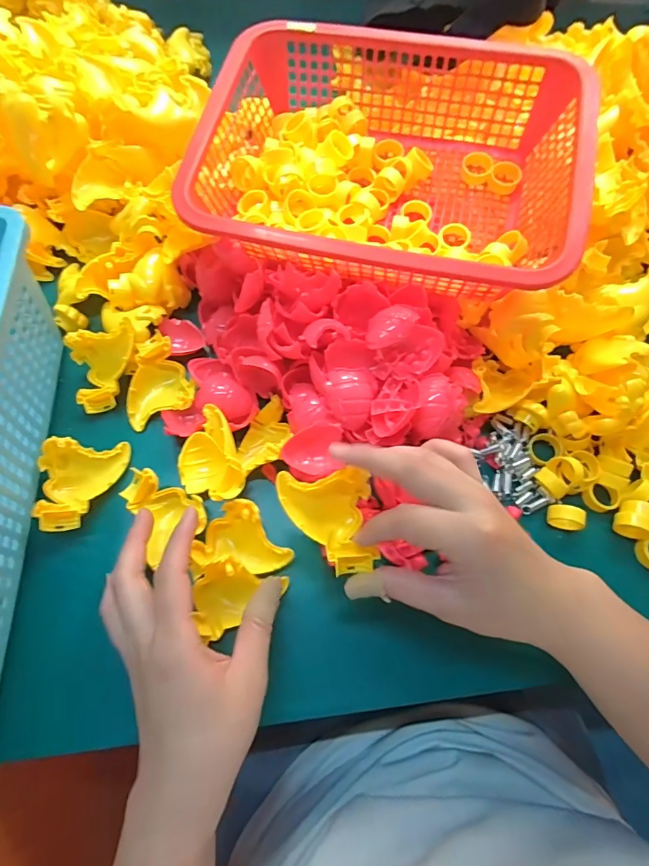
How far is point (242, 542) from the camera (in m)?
0.29
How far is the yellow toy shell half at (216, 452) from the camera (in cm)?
32.5
